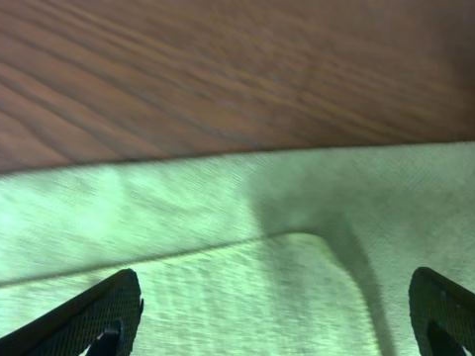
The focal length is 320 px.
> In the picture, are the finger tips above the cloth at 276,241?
No.
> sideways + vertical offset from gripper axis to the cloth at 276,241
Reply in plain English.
The sideways and vertical offset from the gripper's axis to the cloth at 276,241 is 0.3 cm right and 2.8 cm down.
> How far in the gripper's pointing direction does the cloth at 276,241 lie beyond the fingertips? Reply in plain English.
For the fingertips to be even with the cloth at 276,241, the arm must advance 6.4 cm.
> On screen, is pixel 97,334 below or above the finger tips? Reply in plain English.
Pixel 97,334 appears below the finger tips in the picture.
